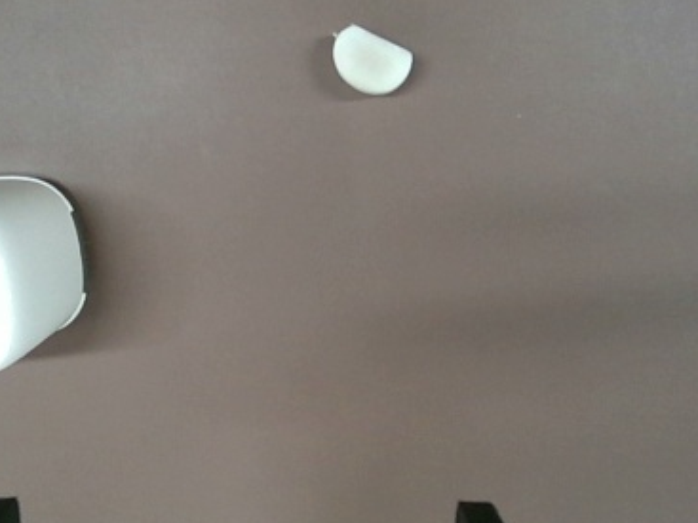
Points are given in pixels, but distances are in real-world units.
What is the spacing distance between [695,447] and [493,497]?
0.183 metres

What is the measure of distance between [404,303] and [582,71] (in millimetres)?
239

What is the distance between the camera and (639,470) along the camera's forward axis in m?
0.680

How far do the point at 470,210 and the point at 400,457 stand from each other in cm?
22.8

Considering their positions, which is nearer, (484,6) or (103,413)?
(484,6)

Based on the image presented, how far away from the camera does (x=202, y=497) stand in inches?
26.08

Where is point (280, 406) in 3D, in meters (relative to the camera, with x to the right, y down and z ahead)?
(-0.062, 0.128, 0.651)

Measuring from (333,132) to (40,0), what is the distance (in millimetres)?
262

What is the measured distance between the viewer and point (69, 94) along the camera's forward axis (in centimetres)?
59.4

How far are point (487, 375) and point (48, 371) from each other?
388mm

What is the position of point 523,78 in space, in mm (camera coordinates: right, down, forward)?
(141, -148, 614)

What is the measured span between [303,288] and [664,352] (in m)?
0.319

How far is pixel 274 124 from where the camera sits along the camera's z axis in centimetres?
60.8

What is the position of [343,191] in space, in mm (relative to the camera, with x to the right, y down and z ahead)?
(-6, -59, 621)

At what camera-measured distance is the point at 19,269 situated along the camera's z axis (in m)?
0.483

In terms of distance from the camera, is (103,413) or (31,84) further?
(103,413)

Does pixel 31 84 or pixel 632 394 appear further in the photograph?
pixel 632 394

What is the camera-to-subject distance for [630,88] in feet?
2.035

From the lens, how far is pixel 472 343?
65.0 centimetres

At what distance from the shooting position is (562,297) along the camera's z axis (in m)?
0.648

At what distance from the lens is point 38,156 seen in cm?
60.1
